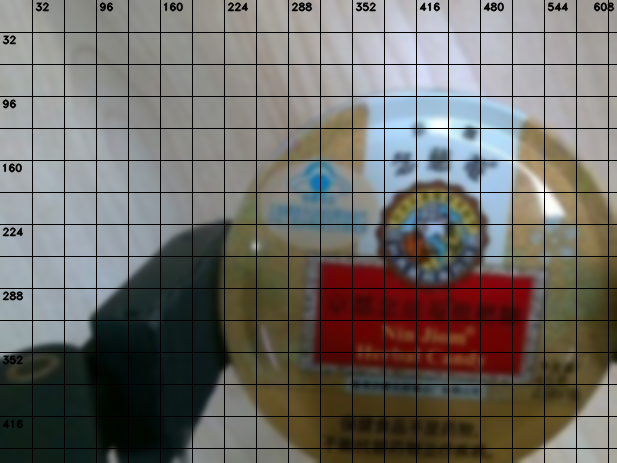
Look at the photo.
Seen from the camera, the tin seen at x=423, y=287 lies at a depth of 7.1 centimetres.
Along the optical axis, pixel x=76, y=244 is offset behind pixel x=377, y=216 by 10.5 centimetres.
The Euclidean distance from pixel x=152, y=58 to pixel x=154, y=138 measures 2.5 centimetres.
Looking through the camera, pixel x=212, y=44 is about 16.1 centimetres away.
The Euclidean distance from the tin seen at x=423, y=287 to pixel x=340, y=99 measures 10.5 centimetres.
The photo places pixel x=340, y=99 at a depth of 16.2 centimetres.
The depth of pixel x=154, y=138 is 16.7 centimetres.
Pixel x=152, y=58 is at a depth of 16.3 centimetres.
